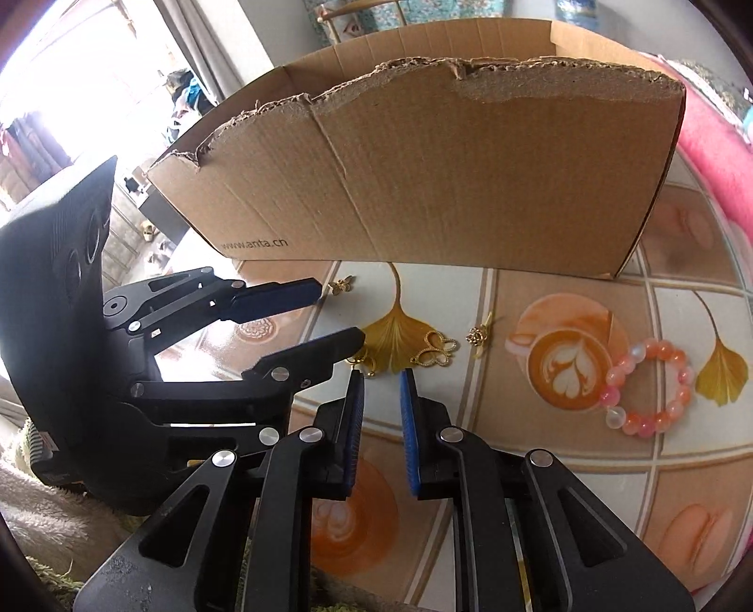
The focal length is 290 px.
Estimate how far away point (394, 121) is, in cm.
9.2
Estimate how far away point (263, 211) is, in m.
0.164
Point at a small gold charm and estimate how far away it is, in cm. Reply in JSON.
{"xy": [437, 349], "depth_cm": 14.4}
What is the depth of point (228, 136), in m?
0.109
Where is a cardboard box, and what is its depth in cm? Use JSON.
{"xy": [537, 164], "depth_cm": 9.1}
